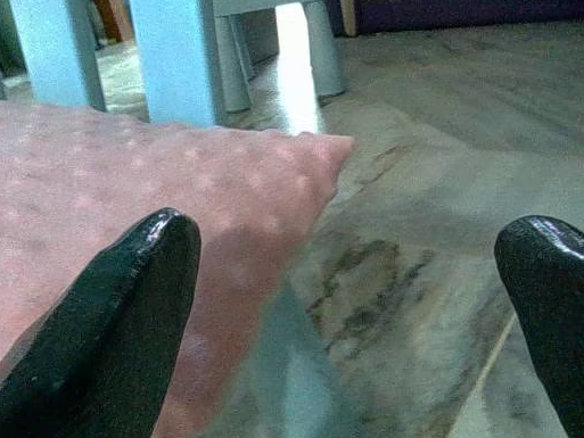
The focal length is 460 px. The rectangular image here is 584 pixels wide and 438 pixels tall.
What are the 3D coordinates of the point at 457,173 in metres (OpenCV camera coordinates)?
(0.310, -0.085, 0.853)

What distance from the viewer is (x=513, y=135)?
929 millimetres

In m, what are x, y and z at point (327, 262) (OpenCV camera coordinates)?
(0.058, 0.070, 0.753)

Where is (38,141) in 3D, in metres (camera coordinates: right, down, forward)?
(-0.136, -0.042, 0.254)

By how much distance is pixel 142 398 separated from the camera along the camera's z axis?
7.7 centimetres

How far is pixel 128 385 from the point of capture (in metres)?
0.071

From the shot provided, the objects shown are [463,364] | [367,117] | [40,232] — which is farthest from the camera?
[367,117]

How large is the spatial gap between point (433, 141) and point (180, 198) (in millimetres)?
847

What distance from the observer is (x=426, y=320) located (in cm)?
62.5

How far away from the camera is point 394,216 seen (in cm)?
80.2

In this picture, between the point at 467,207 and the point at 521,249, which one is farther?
the point at 467,207

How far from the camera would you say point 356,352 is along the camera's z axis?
1.940 ft

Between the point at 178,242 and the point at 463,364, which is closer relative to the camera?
the point at 178,242

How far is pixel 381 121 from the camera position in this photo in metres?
1.070

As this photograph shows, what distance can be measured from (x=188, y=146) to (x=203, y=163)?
0.020 metres

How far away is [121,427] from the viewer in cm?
7.2

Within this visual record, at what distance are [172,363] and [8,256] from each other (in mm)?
100

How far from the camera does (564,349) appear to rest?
0.258 ft

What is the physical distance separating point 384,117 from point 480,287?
21.44 inches

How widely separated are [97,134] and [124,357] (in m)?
0.218

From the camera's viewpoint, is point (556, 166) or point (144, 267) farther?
point (556, 166)

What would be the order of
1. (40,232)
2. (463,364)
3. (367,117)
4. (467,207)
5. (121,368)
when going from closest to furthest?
(121,368), (40,232), (463,364), (467,207), (367,117)

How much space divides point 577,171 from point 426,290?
395 millimetres
